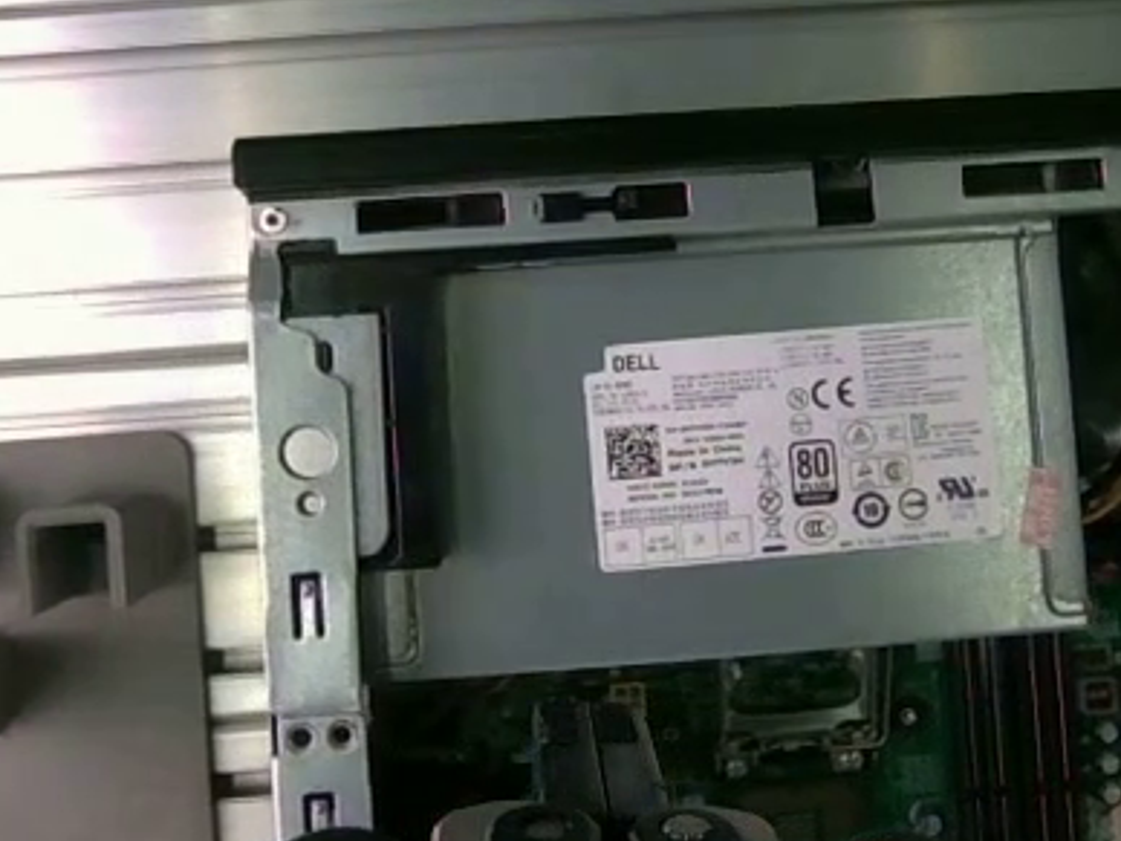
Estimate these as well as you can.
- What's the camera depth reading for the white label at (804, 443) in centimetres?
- 21.7 centimetres
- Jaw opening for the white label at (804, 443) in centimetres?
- 4.2 centimetres
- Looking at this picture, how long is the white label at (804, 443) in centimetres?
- 7.7 centimetres
